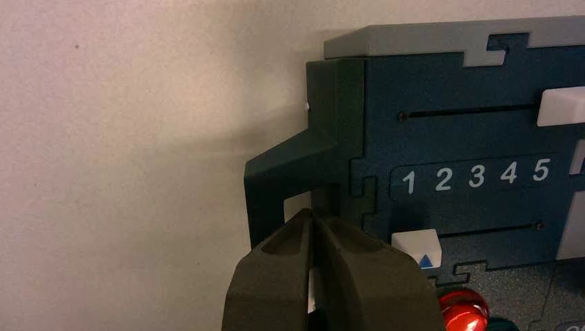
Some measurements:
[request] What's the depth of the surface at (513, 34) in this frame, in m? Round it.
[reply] roughly 0.10 metres
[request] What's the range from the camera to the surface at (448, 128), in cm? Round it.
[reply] roughly 11 centimetres
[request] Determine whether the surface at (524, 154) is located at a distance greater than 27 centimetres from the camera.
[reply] nope
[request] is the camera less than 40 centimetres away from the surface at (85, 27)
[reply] yep
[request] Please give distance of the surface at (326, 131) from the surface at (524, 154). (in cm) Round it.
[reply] roughly 8 centimetres
